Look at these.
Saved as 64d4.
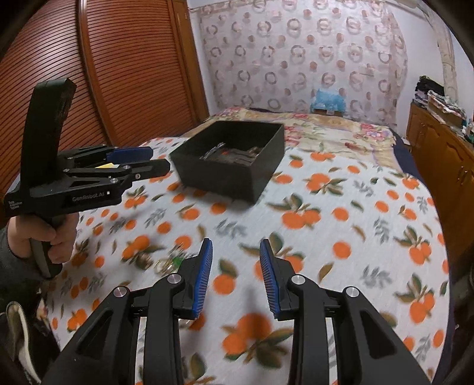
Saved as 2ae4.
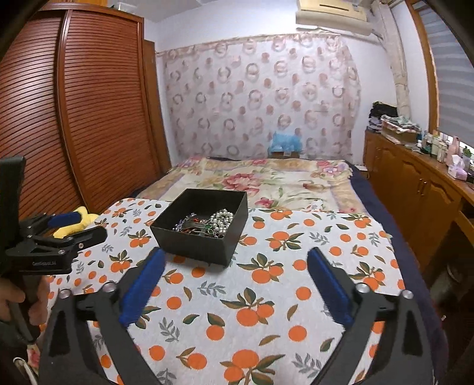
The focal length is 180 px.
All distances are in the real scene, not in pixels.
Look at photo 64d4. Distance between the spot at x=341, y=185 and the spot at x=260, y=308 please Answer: 19.0 centimeters
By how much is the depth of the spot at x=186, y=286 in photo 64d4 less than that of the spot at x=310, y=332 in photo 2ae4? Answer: 8.1 centimeters
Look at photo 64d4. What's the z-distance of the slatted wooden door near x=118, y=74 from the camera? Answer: 65.7 centimeters
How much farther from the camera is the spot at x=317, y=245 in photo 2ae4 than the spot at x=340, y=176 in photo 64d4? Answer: 3.6 centimeters
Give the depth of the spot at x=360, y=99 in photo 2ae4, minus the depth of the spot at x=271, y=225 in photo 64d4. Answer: 127.9 centimeters
